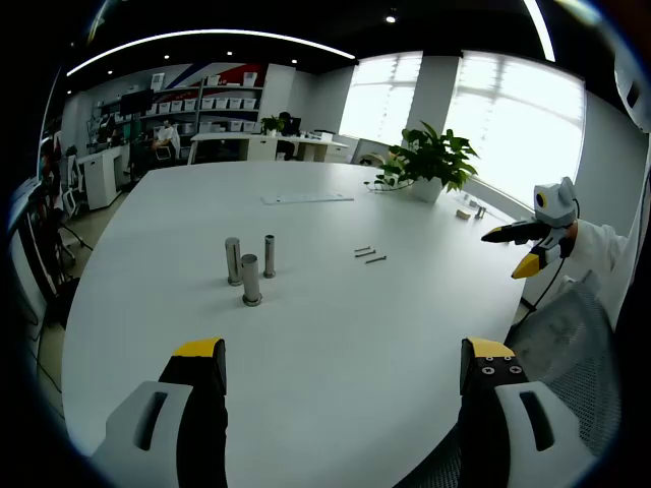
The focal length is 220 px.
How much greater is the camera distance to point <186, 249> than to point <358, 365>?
9.3 cm
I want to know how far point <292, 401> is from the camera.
16.0 cm
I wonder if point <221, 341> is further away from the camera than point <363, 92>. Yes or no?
no
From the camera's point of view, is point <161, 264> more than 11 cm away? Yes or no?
yes
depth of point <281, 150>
364.3 cm
